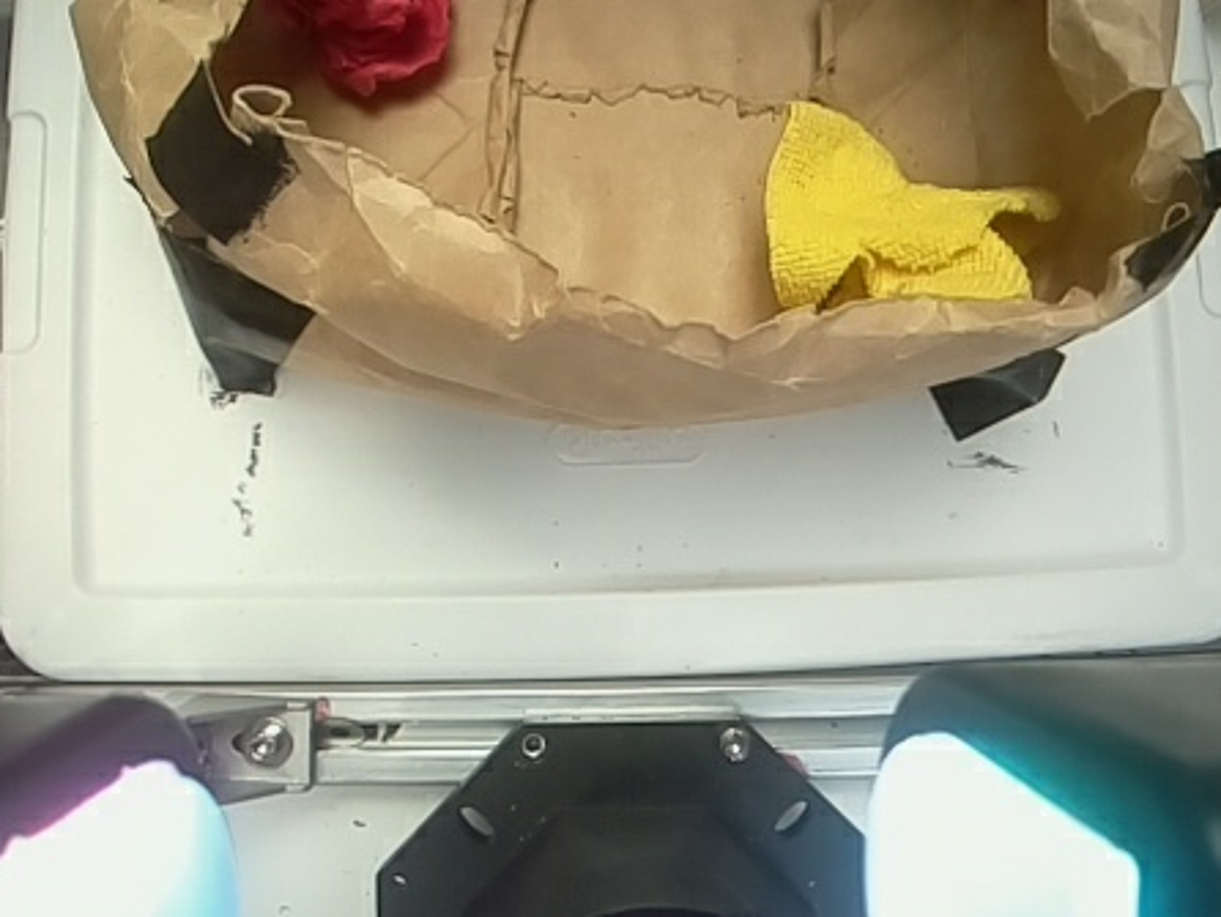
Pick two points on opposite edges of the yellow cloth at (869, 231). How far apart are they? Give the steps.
True size ≈ 7.2 cm
Opposite edges: (764, 194), (1027, 287)
Size in the image = √((1027 - 764)² + (287 - 194)²) = 279 px
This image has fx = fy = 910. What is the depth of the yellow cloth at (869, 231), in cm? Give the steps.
Distance from the camera = focal length × true size / size in the image = 910 × 7.2 / 279 = 23.5 cm
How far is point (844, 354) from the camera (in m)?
0.158
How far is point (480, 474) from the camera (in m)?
0.286
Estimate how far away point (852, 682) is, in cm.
27.7
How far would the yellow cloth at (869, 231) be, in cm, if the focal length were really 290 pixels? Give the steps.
Distance from the camera = focal length × true size / size in the image = 290 × 7.2 / 279 = 7.5 cm
